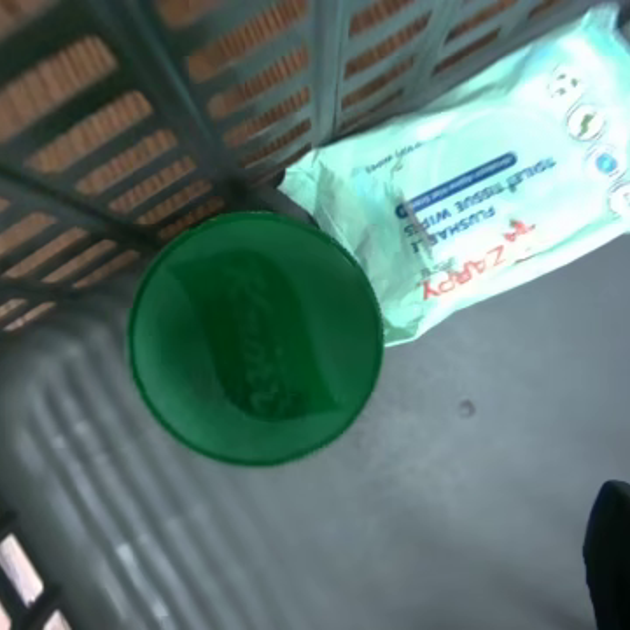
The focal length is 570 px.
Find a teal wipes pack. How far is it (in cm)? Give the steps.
Pixel: (468, 195)
Endpoints: (446, 96), (537, 275)
Size in the image = √((537 - 446)² + (275 - 96)²) = 201 px
Physical size ≈ 7.1 cm
Depth = focal length · physical size / size in the image = 570 · 7.1 / 201 = 20.1 cm
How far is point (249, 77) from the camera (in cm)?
12.8
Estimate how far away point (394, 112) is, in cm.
20.1
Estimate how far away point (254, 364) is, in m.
0.147
